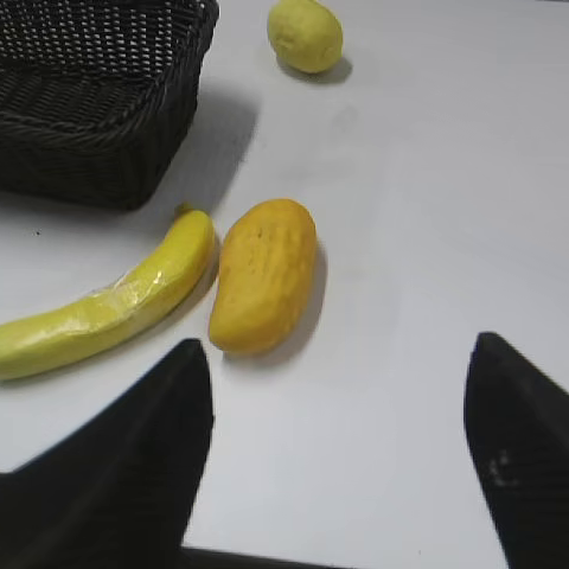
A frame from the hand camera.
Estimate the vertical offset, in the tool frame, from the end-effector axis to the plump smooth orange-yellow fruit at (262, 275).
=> 7.9 cm down
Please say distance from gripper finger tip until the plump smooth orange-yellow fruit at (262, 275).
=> ~23.7 cm
